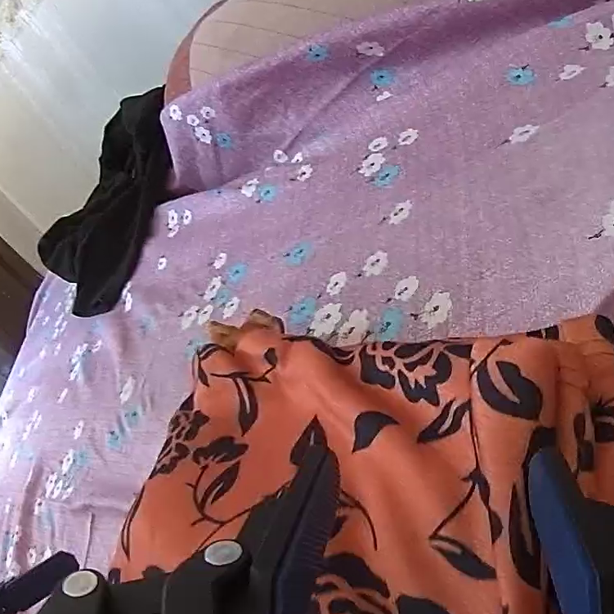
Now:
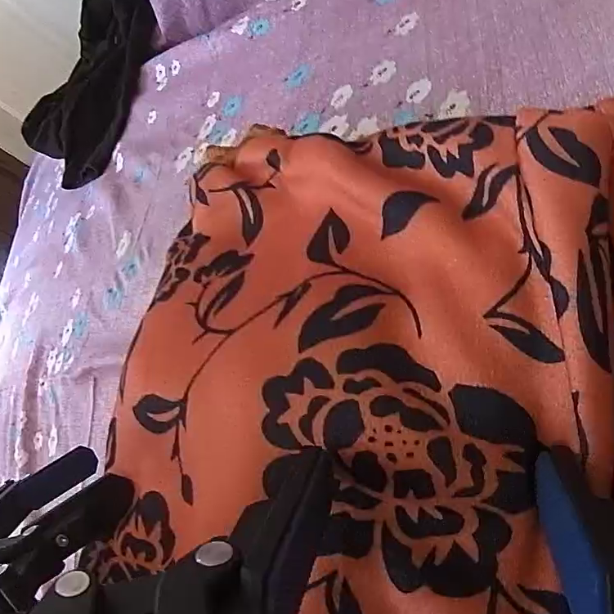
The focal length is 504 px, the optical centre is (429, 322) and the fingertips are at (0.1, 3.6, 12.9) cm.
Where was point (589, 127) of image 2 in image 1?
[535, 359]
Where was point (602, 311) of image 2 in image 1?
[533, 536]
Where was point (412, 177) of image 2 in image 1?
[383, 396]
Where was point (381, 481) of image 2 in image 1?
out of view
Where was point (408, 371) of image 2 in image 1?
[363, 578]
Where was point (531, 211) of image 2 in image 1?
[477, 442]
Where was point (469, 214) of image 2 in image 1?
[423, 439]
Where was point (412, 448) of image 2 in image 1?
out of view
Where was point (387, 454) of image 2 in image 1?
out of view
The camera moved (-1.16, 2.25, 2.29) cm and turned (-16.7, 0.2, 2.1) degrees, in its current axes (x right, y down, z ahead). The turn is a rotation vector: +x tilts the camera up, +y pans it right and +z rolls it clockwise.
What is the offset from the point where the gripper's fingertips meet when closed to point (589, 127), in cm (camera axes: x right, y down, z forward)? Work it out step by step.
In image 1: (535, 359)
Lens distortion: too large to triangulate
Estimated depth ≈ 12.7 cm
Right of the camera ≈ 4.4 cm
Down from the camera ≈ -5.4 cm
From the fingertips = (right, down, depth) - fingertips = (4.4, -5.4, 12.7) - (0.1, 3.6, 12.9) = (4.3, -9.0, -0.2) cm
Is that point where the fingertips would close? no
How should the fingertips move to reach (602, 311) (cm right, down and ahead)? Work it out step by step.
In image 1: (533, 536)
Lens distortion: large, but it has little effect on this depth
Without the rotation = (533, 536) rotated by (16.7, -0.2, -2.1) degrees = (528, 374)
Parallax in x = 528 - 602 = -74 px
Pixels from centre = 528 - 429 = 99 px
Depth = (focal length × move right - pixels from centre × move ahead) / parallax = (504 × (-1.16) - 99 × 2.29) / (-74) = (-584.64 - 226.71) / (-74) = -811.35 / (-74) = 11.0 cm
Right of the camera ≈ 4.0 cm
Down from the camera ≈ -0.2 cm
From the fingertips = (right, down, depth) - fingertips = (4.0, -0.2, 11.0) - (0.1, 3.6, 12.9) = (3.9, -3.8, -1.9) cm
Is that point where the fingertips would close? no
